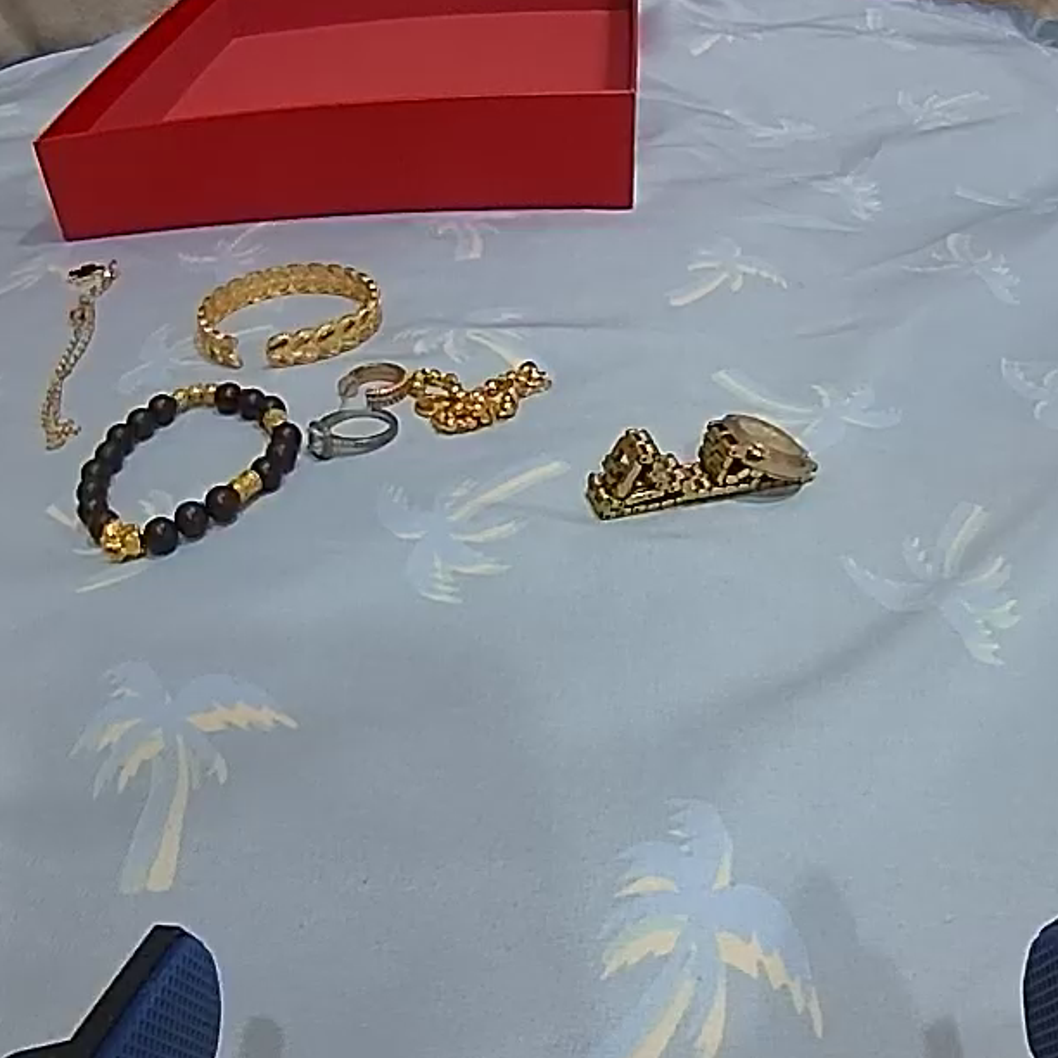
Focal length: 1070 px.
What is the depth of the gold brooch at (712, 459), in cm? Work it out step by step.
Actual size ≈ 5.1 cm
Opposite edges: (591, 477), (805, 447)
Size in the image = √((805 - 591)² + (477 - 447)²) = 216 px
Distance = focal length × actual size / size in the image = 1070 × 5.1 / 216 = 25.3 cm
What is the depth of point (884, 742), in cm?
18.7
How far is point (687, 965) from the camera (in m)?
0.15
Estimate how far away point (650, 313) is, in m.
0.32
